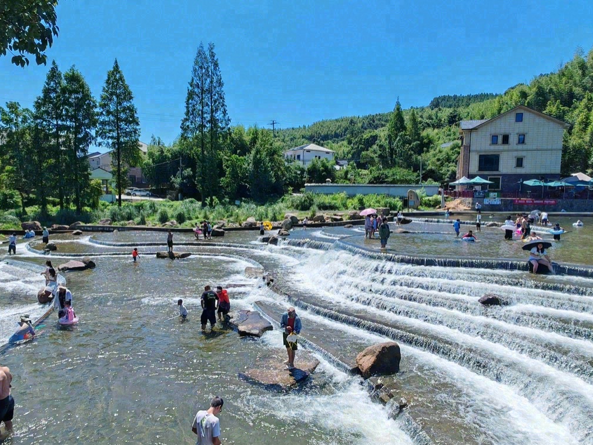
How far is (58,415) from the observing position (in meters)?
9.38

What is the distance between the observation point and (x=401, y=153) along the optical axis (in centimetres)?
7391

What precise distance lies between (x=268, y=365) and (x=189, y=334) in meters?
3.62

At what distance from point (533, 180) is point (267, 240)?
35.3 meters

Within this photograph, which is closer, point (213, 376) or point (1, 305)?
point (213, 376)

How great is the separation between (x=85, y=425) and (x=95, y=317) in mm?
7192

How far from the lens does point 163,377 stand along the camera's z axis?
439 inches

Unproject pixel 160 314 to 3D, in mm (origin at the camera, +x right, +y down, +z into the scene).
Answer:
(-4896, 3310, 15969)

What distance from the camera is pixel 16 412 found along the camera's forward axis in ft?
31.2

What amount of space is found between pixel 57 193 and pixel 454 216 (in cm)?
4129

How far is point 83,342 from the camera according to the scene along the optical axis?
43.8ft

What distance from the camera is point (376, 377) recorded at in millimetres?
10867

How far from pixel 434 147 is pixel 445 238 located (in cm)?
5375

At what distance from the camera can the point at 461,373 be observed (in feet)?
37.0

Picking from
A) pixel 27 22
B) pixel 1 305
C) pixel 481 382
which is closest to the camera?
pixel 27 22

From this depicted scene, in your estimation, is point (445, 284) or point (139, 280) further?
point (139, 280)

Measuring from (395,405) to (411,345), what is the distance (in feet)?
11.9

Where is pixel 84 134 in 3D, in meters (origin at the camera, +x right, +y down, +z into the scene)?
(-21.97, -9.11, 45.92)

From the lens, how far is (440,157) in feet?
235

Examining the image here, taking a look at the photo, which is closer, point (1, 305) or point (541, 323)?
point (541, 323)

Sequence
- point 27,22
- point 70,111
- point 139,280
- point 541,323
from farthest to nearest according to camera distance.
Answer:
point 70,111, point 139,280, point 541,323, point 27,22

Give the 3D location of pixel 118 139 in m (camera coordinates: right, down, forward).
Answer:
(-19.79, -9.19, 49.34)

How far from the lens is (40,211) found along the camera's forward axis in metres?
43.7
